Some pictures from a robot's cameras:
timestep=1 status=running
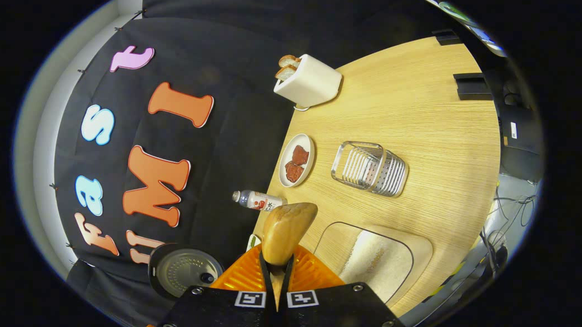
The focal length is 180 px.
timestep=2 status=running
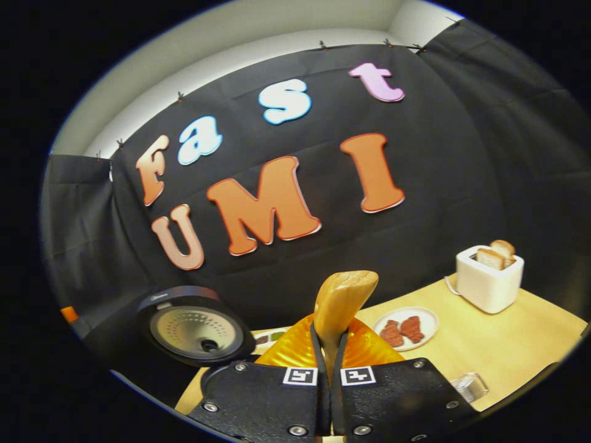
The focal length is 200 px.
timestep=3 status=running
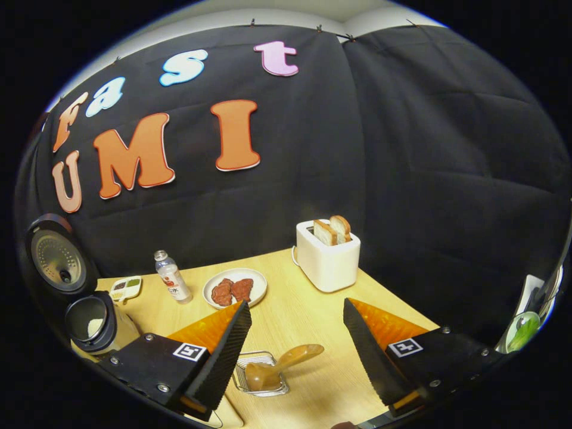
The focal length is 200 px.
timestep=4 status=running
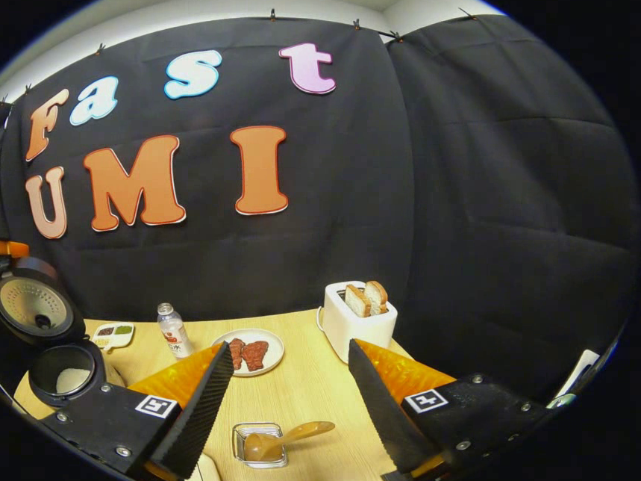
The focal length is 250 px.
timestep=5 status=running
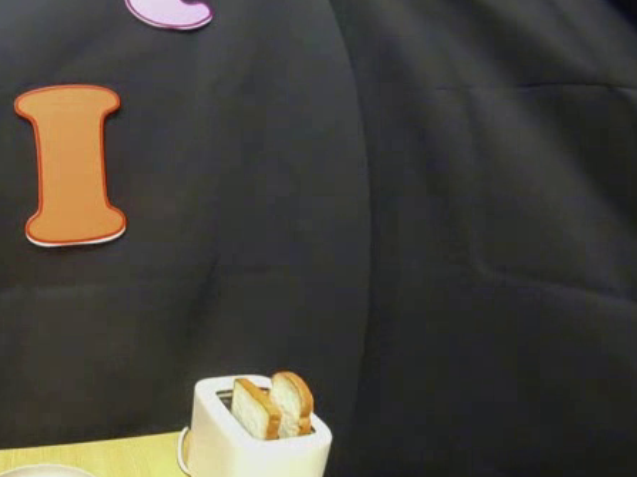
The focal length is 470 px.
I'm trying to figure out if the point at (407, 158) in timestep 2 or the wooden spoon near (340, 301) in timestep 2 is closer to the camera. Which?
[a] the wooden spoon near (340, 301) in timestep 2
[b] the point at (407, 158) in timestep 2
a

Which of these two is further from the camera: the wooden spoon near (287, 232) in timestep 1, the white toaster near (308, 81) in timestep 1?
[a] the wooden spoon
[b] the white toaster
b

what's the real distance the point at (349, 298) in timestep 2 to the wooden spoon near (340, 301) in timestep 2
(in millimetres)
5 mm

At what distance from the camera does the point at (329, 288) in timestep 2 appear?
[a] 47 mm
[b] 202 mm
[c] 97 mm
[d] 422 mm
c

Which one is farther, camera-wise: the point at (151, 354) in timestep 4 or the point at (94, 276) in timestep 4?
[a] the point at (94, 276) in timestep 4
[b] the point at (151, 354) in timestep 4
a

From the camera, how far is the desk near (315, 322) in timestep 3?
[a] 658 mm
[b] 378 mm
b

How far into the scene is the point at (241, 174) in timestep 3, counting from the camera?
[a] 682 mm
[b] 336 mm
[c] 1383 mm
a

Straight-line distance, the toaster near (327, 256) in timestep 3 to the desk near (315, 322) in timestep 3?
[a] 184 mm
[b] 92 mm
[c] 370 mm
a

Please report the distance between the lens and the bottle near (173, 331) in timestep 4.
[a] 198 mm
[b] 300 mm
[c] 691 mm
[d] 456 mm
d

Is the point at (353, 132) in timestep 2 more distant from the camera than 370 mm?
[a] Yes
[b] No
a

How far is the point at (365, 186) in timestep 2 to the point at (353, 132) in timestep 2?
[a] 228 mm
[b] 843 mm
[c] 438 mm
a

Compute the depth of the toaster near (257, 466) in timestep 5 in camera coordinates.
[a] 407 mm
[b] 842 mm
a

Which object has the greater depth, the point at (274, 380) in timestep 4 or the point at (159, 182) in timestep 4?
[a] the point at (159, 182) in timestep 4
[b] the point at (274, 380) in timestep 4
a

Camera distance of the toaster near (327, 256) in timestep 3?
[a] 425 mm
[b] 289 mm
a

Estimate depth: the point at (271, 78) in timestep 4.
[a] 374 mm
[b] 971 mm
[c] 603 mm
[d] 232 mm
c

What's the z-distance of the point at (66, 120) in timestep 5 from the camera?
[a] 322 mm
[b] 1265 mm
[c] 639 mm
c

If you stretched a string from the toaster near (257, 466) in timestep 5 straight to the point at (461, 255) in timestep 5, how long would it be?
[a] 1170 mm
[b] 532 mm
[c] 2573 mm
b

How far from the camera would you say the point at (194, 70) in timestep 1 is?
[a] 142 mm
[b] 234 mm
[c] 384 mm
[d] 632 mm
d

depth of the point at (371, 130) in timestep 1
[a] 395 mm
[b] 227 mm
a

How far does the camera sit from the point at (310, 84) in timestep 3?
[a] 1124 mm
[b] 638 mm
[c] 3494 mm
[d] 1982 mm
b

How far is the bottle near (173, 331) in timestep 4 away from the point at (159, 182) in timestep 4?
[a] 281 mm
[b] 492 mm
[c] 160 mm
b

